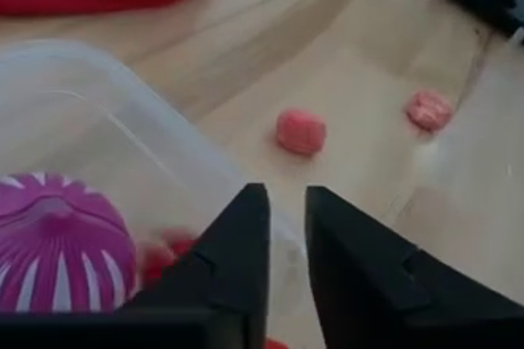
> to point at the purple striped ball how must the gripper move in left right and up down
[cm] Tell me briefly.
To aim the arm at the purple striped ball, jog it 6.3cm left and 1.9cm down.
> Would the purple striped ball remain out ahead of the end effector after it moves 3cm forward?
No.
